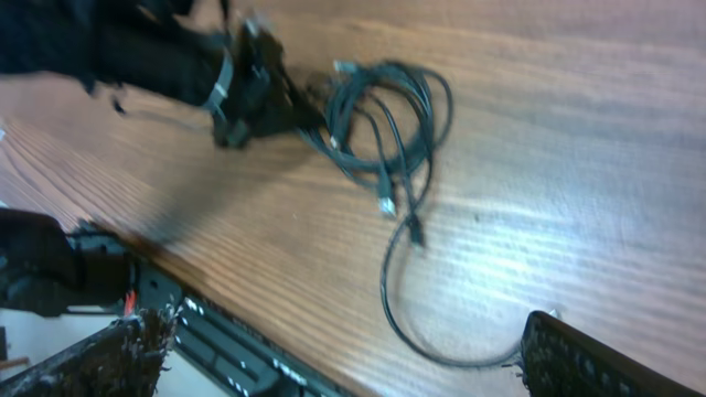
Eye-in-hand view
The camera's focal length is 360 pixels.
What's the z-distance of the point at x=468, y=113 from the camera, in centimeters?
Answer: about 34.2 centimeters
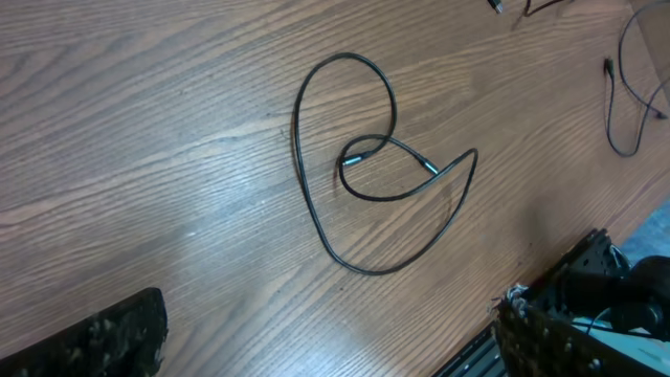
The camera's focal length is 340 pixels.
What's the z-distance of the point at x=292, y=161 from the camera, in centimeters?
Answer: about 38.0 centimeters
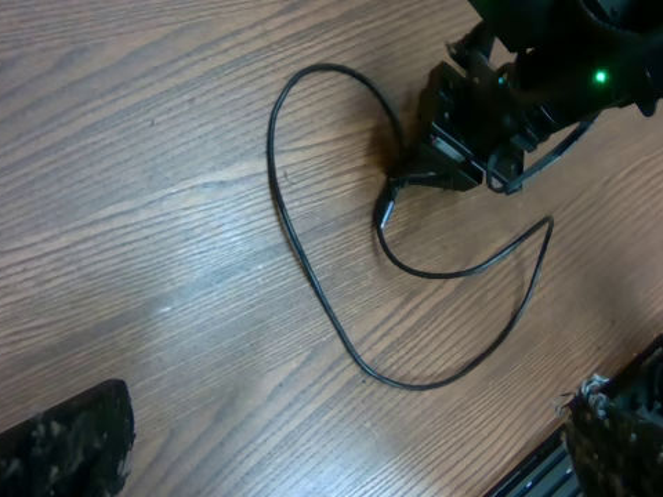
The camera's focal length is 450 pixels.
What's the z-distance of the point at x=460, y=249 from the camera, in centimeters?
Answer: about 43.6 centimeters
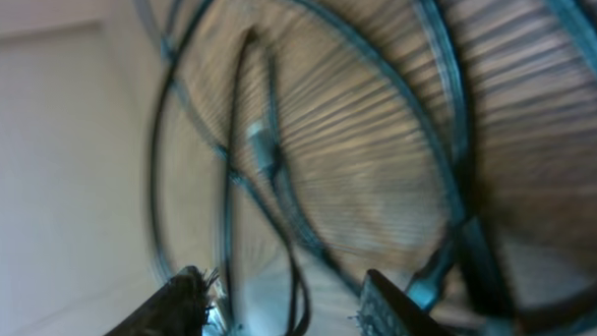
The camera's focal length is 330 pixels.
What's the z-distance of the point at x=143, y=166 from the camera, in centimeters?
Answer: about 84.4 centimeters
